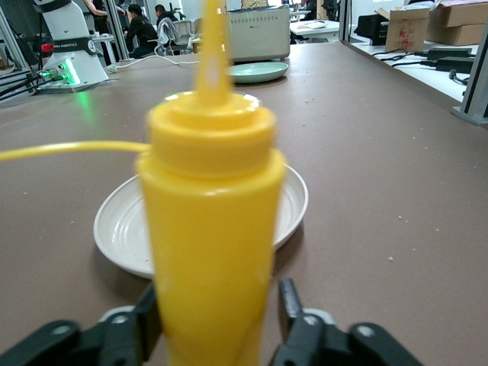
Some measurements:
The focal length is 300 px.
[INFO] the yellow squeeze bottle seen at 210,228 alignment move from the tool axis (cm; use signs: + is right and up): [0.0, 5.5]
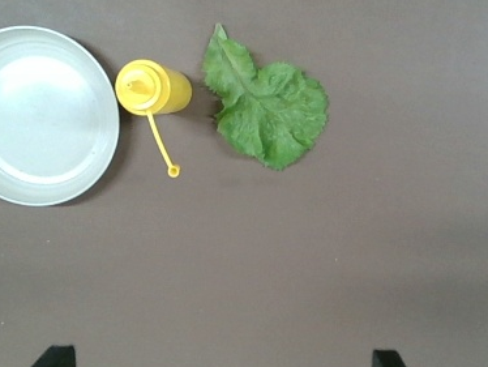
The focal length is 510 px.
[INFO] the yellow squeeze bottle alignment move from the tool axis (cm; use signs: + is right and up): [-8.0, 10.4]
